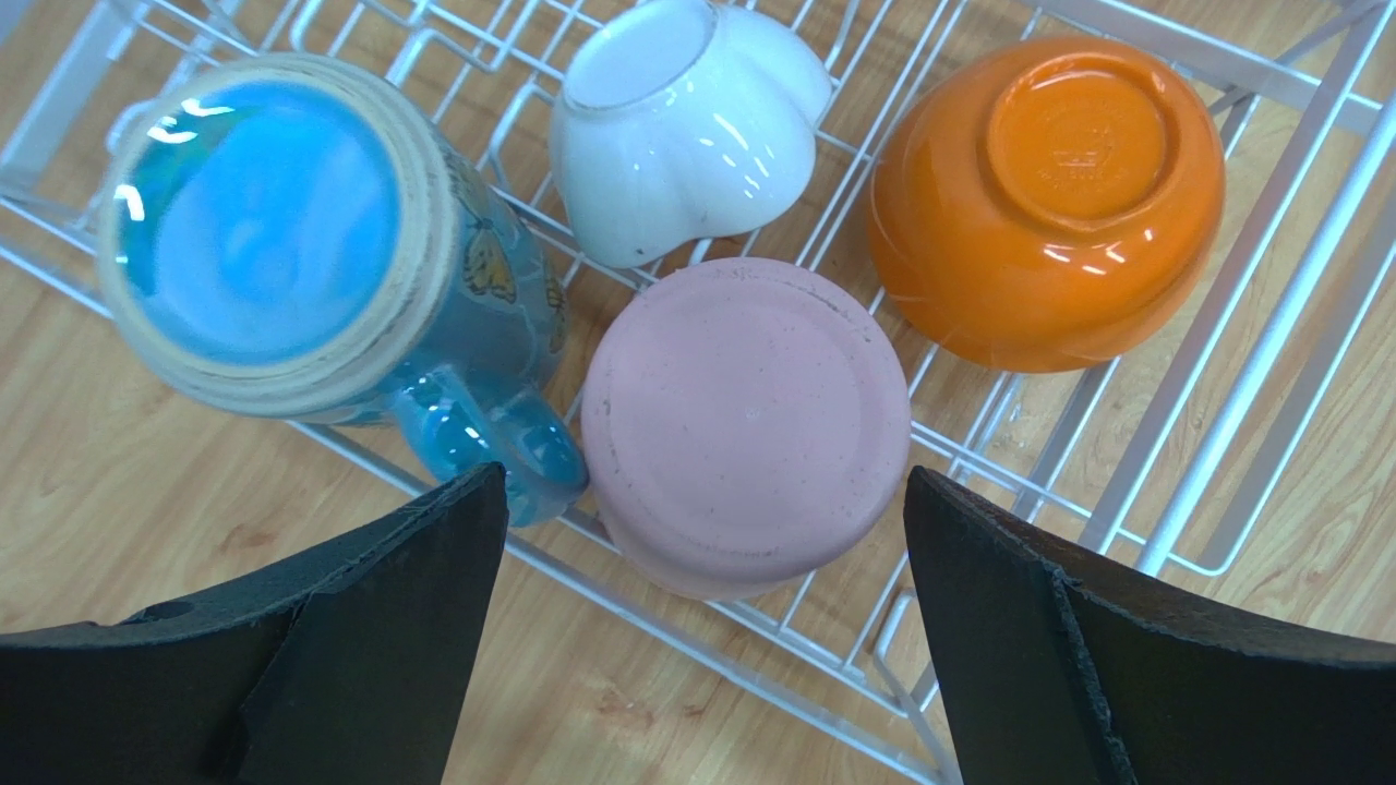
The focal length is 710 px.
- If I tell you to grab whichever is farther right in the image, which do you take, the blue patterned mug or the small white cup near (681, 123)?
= the small white cup
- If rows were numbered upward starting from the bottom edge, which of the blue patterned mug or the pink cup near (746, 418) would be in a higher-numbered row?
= the blue patterned mug
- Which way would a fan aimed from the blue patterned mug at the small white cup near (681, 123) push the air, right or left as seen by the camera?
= right
